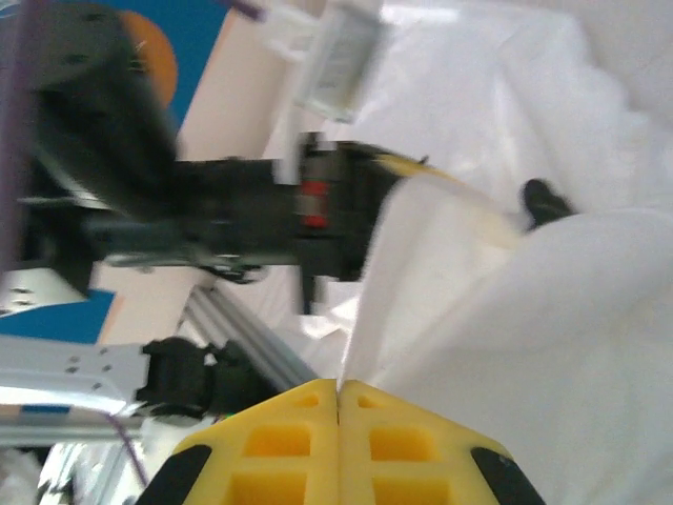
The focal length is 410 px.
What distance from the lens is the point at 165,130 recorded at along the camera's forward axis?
17.2cm

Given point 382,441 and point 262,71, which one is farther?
point 262,71

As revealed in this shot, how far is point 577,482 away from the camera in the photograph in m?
0.23

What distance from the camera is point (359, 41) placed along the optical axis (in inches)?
6.42

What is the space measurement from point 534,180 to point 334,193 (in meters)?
0.17

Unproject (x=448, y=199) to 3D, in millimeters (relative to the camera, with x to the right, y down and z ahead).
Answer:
(54, -25, 195)

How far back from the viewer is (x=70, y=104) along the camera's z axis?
0.446ft

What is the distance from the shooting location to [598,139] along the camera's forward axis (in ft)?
0.96

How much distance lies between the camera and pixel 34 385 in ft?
1.22

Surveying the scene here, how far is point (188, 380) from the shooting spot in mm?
443

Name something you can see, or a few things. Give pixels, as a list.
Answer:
- t-shirt (546, 316)

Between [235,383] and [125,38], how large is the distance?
41.8cm

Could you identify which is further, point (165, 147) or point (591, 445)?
point (591, 445)

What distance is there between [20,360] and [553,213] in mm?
453

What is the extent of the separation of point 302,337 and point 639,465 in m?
0.34

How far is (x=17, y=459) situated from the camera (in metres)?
1.06

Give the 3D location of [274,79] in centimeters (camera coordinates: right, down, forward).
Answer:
(-10.9, -31.7, 75.4)

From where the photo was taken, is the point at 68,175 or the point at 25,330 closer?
the point at 68,175
